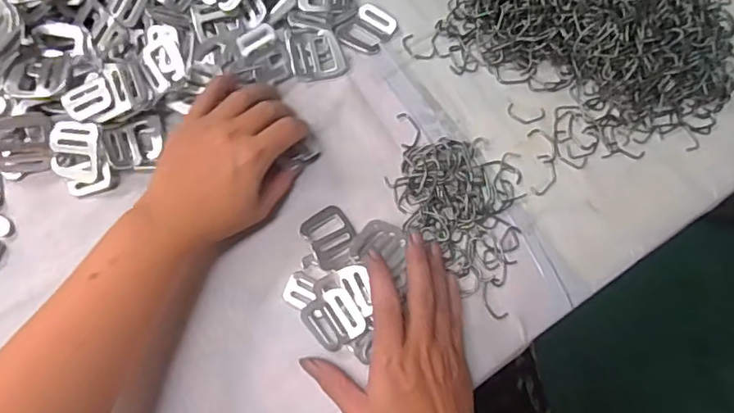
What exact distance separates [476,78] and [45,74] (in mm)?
353

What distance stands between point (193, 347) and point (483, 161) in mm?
268

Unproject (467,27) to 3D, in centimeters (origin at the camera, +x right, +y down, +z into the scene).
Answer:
(9.0, -16.1, 50.1)

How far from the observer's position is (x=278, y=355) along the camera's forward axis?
405 millimetres

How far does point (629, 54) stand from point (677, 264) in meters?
0.907

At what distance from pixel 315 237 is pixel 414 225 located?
0.255 ft

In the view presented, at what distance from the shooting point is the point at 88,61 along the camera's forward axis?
445 mm

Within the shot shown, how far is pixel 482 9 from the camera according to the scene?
1.630 feet

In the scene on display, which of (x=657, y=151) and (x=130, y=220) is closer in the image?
(x=130, y=220)

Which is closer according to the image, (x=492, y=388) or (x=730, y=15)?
(x=730, y=15)

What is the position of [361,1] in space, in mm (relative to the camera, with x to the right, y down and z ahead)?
(-5, -188, 510)

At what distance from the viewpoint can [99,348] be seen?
0.330 m

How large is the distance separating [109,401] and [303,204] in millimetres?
192

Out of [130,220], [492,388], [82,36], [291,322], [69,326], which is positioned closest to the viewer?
[69,326]

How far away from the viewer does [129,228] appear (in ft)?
1.159

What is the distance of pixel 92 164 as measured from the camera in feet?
1.399

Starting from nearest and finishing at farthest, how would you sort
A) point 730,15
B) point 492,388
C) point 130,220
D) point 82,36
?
point 130,220
point 82,36
point 730,15
point 492,388

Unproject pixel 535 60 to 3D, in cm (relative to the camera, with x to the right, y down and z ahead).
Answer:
(14.9, -13.0, 49.5)

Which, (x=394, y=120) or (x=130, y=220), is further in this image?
(x=394, y=120)

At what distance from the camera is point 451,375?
378 millimetres

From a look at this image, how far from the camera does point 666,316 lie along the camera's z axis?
1215mm

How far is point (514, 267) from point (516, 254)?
0.011 metres

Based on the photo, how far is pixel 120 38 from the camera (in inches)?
17.74
